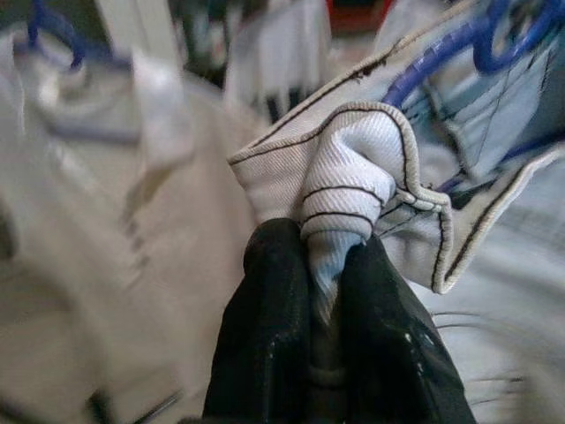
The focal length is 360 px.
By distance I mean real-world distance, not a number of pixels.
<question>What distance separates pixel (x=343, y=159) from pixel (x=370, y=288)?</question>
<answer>2.8cm</answer>
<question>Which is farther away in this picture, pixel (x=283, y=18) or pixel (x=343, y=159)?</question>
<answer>Pixel (x=283, y=18)</answer>
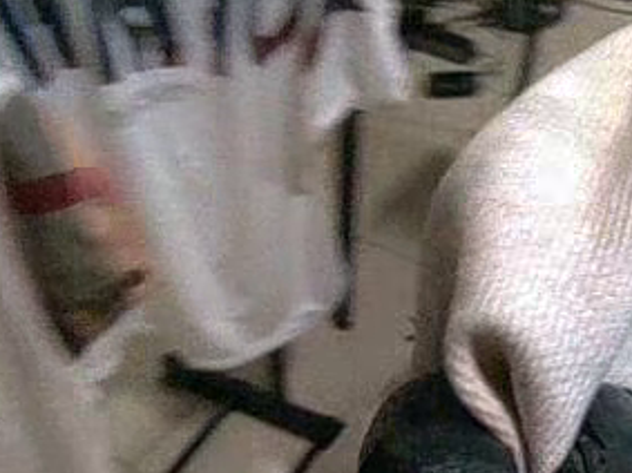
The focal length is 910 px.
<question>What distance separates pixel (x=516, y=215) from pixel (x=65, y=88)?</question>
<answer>71.3cm</answer>
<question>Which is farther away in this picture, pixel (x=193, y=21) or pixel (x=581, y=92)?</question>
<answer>Pixel (x=193, y=21)</answer>
